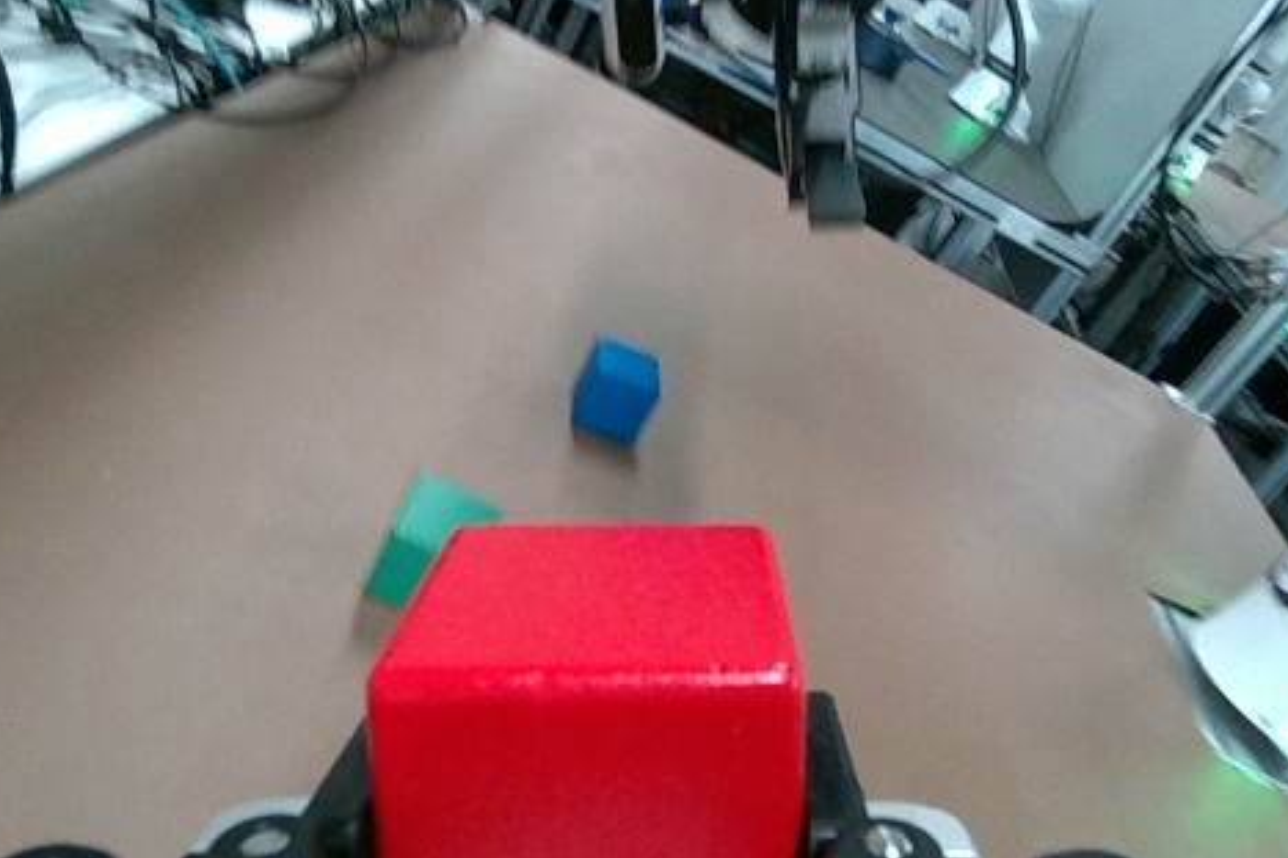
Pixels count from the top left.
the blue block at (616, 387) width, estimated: 2.3 inches
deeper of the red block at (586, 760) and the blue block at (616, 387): the blue block
